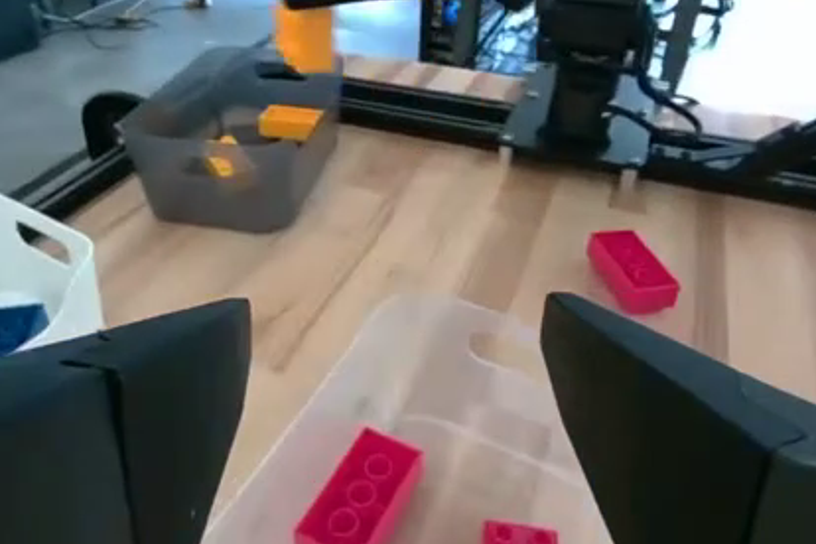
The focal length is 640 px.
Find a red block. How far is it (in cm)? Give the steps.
Position in the image: (643, 286)
Edge pixels: (595, 232), (661, 308)
Apparent size = √((661 − 595)² + (308 − 232)²) = 101 px
Real size ≈ 7.1 cm
Depth = focal length × real size ÷ apparent size = 640 × 7.1 ÷ 101 = 45.0 cm
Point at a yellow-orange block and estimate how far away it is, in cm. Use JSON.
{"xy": [288, 121], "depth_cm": 60.9}
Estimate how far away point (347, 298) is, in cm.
44.4
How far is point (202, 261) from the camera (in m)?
0.482
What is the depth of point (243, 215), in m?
0.504
